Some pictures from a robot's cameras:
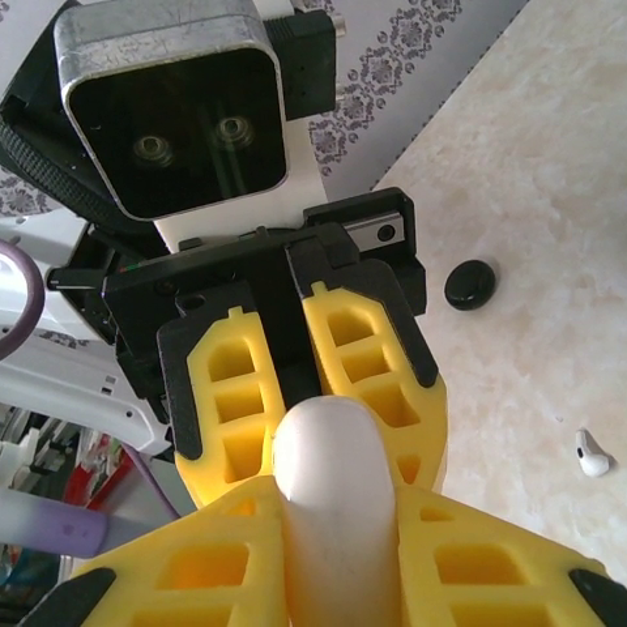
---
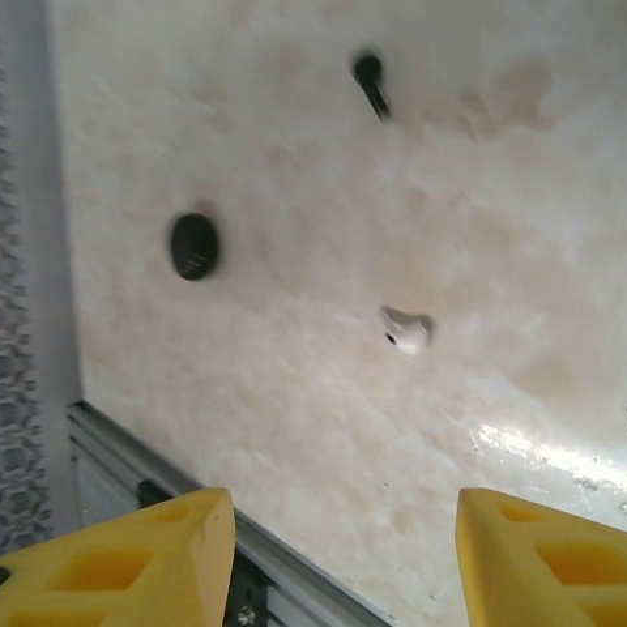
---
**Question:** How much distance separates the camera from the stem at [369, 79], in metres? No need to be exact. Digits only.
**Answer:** 0.24

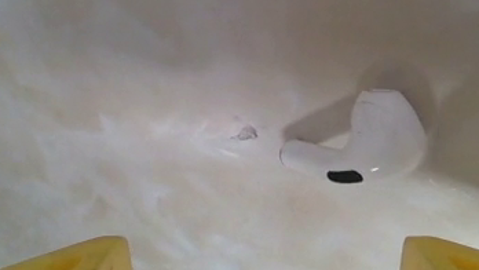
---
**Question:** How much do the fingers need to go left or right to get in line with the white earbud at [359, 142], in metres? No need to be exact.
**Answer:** 0.02 right

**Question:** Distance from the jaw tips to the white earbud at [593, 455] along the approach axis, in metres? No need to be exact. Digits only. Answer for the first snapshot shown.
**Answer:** 0.19

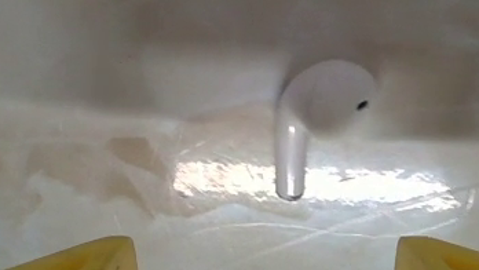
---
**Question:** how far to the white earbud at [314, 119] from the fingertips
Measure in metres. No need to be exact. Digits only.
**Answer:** 0.03

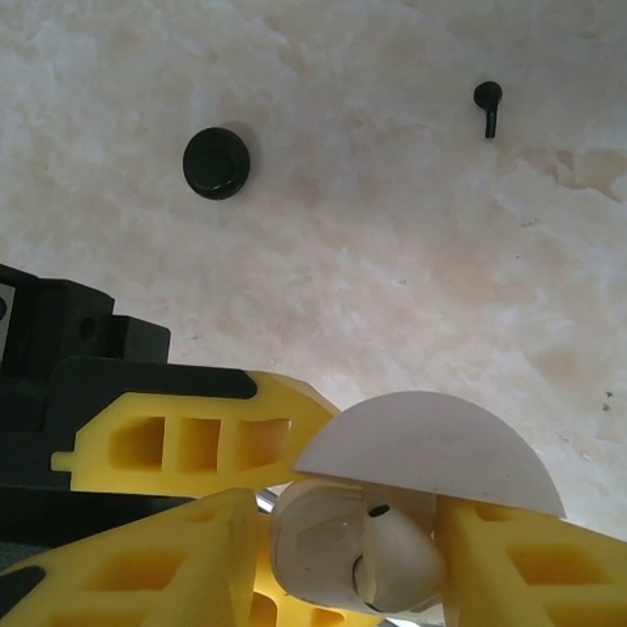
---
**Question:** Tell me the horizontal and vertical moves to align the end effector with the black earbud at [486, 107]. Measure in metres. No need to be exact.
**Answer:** 0.09 right / 0.05 up

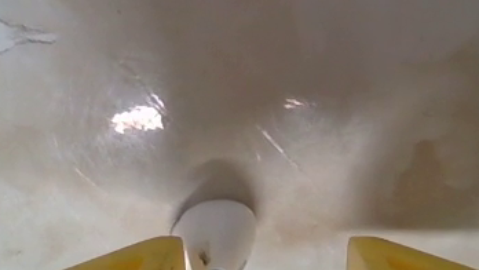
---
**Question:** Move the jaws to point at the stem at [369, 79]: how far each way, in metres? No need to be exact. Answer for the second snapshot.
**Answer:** 0.01 right / 0.07 up

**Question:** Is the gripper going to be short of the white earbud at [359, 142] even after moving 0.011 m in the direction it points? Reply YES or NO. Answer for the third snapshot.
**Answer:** YES.

